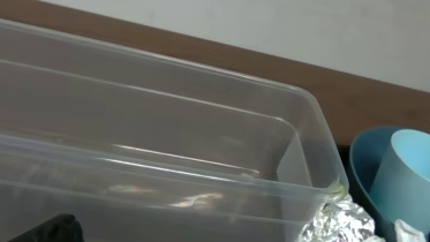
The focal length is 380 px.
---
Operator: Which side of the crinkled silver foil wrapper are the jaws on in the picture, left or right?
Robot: Left.
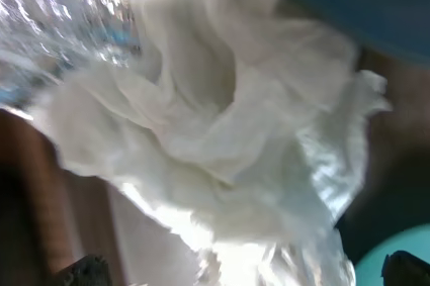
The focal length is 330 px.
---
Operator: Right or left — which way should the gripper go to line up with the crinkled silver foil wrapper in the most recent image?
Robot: Left.
